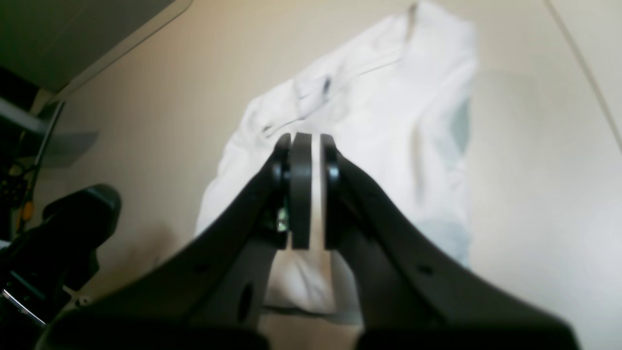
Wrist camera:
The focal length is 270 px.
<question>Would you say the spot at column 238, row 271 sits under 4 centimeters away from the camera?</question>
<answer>no</answer>
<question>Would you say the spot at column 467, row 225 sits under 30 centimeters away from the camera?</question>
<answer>yes</answer>
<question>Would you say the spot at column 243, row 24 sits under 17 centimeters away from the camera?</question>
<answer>no</answer>
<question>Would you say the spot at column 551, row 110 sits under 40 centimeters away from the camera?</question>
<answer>yes</answer>
